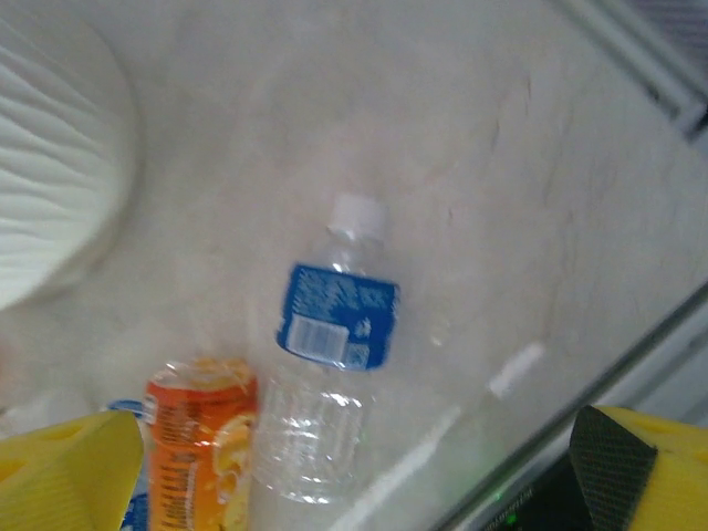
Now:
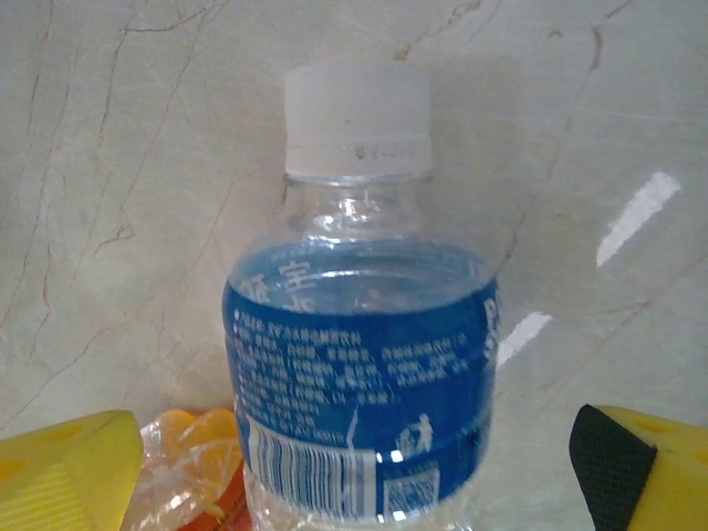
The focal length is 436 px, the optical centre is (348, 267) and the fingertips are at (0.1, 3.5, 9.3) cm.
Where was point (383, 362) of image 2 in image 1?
[359, 291]
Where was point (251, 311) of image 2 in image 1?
[310, 268]
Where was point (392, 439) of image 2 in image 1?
[355, 324]
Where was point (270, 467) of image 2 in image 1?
[300, 336]
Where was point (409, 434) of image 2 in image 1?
[361, 324]
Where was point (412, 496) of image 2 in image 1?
[357, 355]
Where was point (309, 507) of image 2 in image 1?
[314, 352]
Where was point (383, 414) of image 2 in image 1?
[354, 313]
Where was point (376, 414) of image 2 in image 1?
[352, 312]
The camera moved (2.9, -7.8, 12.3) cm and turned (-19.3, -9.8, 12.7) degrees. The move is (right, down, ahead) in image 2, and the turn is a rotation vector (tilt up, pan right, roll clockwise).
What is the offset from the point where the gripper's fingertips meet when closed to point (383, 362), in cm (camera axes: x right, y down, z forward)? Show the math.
Match in image 1: (359, 291)
Lens distortion: small
With the camera's turn undone = (359, 291) rotated by (19.3, 9.8, -12.7) degrees = (425, 129)
Disparity in y = 129 - 362 = -233 px
Pixels from centre = 129 - 267 = -138 px
Depth = (focal length · move down - pixels from centre · move ahead) / disparity = (436 · (-7.8) - (-138) · 12.3) / (-233) = (-3400.8 - (-1697.4)) / (-233) = -1703.4 / (-233) = 7.3 cm
Right of the camera = (x - centre x) · depth / focal length = (383 - 348) · 7.3 / 436 = 0.6 cm
Down from the camera = (y - centre y) · depth / focal length = (362 - 267) · 7.3 / 436 = 1.6 cm
From the fingertips = (right, down, depth) - fingertips = (0.6, 1.6, 7.3) - (0.1, 3.5, 9.3) = (0.5, -1.9, -2.0) cm
Between the fingers? no
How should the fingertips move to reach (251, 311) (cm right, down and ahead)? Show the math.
Match in image 1: (310, 268)
Lens distortion: small
With the camera's turn undone = (310, 268) rotated by (19.3, 9.8, -12.7) degrees = (369, 117)
Disparity in y = 117 - 311 = -194 px
Pixels from centre = 117 - 267 = -150 px
Depth = (focal length · move down - pixels from centre · move ahead) / disparity = (436 · (-7.8) - (-150) · 12.3) / (-194) = (-3400.8 - (-1845)) / (-194) = -1555.8 / (-194) = 8.0 cm
Right of the camera = (x - centre x) · depth / focal length = (251 - 348) · 8.0 / 436 = -1.8 cm
Down from the camera = (y - centre y) · depth / focal length = (311 - 267) · 8.0 / 436 = 0.8 cm
From the fingertips = (right, down, depth) - fingertips = (-1.8, 0.8, 8.0) - (0.1, 3.5, 9.3) = (-1.9, -2.7, -1.3) cm
Between the fingers? no
